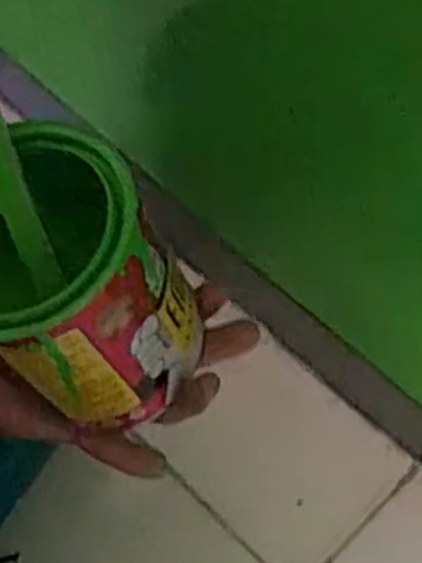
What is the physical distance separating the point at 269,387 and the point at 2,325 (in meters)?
0.444

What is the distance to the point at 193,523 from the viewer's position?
3.188 ft

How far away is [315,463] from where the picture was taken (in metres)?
0.748

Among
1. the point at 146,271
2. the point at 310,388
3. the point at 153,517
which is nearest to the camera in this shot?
the point at 146,271

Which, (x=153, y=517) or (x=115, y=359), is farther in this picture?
(x=153, y=517)

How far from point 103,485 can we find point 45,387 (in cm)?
60.4

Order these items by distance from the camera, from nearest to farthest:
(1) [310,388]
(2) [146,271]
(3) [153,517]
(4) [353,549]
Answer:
(2) [146,271] → (4) [353,549] → (1) [310,388] → (3) [153,517]

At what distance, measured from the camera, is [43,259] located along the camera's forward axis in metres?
0.434

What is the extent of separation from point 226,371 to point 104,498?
284 millimetres

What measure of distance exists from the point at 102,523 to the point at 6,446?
0.881 ft

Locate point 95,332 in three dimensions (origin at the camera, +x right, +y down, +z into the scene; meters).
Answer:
(-0.050, 0.023, 0.387)

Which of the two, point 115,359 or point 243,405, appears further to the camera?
point 243,405

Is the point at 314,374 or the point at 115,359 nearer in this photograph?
the point at 115,359

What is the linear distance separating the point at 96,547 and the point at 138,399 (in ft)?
1.957

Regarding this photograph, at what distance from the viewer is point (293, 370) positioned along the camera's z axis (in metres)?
0.797

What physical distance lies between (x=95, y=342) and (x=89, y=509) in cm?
65.0

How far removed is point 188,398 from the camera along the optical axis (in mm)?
454

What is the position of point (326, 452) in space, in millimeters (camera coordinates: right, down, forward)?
(101, 148, 752)

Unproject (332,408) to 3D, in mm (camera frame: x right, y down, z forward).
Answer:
(108, 112, 773)

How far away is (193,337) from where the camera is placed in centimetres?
46.1

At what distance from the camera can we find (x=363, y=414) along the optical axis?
769 mm

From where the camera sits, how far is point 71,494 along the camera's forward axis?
3.268ft

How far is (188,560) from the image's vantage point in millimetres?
967
